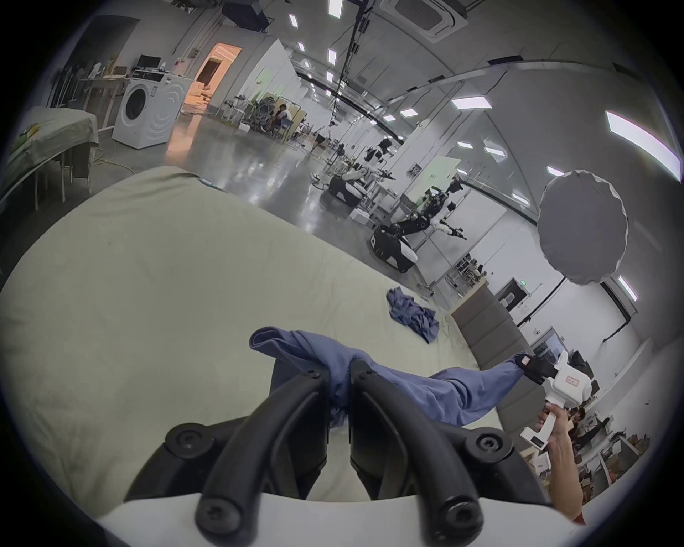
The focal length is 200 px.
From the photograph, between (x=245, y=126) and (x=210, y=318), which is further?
(x=245, y=126)

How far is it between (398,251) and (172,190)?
248.8cm

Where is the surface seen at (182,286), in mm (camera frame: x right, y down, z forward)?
(-346, 27, 351)

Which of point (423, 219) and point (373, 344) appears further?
point (423, 219)

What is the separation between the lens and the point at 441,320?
1.159 metres

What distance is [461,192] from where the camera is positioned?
3.114 m

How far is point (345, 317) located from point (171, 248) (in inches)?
21.25

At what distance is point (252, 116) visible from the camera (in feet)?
14.374

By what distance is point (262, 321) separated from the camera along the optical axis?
43.4 cm

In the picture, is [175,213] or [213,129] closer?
[175,213]

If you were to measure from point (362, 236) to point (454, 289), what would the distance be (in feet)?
11.592

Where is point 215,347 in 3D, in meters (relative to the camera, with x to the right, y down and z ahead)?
(-0.239, 0.139, 0.320)

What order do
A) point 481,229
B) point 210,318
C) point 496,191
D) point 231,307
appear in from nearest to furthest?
point 210,318
point 231,307
point 481,229
point 496,191

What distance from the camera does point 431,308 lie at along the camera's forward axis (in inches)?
47.57

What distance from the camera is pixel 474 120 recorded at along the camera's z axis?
13.558 ft

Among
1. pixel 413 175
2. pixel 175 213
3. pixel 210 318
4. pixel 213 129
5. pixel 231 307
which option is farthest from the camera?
pixel 413 175

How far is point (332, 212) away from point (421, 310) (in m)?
2.396

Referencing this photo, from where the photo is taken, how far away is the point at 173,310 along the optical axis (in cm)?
30.5

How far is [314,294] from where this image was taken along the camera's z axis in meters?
0.621

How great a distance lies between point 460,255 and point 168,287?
318.9cm

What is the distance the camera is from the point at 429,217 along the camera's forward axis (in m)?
2.523

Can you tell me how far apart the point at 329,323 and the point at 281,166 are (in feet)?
12.158

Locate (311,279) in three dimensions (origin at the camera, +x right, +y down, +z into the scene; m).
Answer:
(-0.101, 0.016, 0.671)
